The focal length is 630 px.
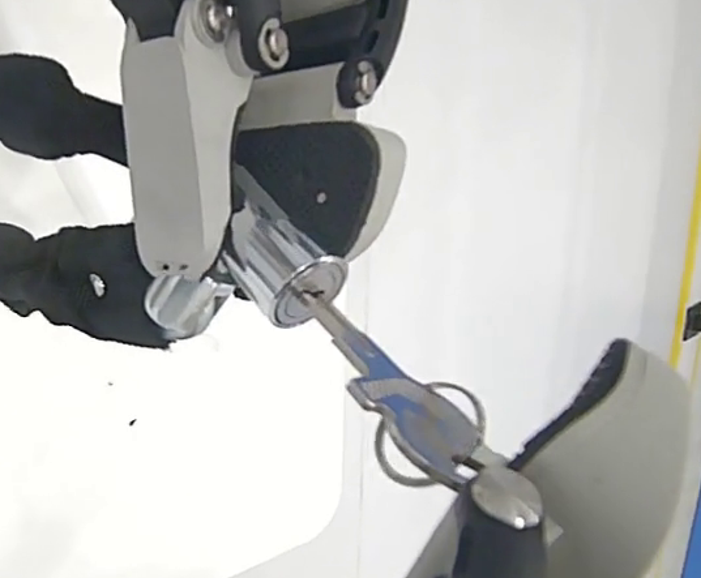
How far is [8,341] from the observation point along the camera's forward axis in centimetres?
40.4

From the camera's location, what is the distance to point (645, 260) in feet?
8.403

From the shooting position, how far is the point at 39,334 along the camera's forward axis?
16.56 inches

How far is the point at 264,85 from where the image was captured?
0.150 metres

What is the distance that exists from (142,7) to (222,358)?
17.62 inches

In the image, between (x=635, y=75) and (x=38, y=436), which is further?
(x=635, y=75)

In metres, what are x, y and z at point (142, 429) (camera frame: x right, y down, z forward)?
(-0.176, 0.120, 0.497)

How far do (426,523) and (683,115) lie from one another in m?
1.738

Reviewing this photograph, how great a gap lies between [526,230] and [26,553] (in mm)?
1759

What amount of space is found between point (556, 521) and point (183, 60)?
0.324 ft

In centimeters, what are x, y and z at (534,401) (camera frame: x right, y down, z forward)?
(56.6, 37.0, 220.6)

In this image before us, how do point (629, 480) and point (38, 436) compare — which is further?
point (38, 436)

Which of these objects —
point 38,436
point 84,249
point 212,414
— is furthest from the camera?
point 212,414

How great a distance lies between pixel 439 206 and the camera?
66.92 inches

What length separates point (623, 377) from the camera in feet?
0.337

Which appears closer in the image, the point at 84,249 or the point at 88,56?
the point at 84,249

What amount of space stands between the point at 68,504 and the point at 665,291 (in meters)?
2.667

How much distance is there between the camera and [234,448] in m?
0.570

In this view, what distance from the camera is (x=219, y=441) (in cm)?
55.7

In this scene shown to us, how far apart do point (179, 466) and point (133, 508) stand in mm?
54

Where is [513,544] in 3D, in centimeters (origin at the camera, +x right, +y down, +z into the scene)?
(2.0, 3.2, 8.4)

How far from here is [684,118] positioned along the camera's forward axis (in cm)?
256.2

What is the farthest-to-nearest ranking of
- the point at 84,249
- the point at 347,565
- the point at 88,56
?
the point at 347,565 > the point at 88,56 > the point at 84,249
